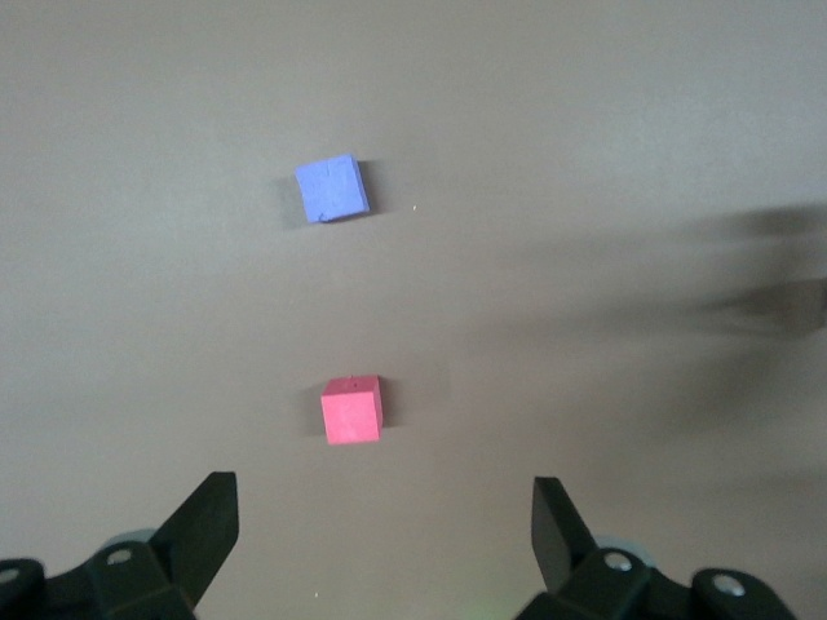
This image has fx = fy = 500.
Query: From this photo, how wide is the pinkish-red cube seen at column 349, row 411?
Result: 3 inches
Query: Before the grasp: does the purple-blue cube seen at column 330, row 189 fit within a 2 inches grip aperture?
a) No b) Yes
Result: a
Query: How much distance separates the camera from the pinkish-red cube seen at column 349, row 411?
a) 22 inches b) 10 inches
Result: a
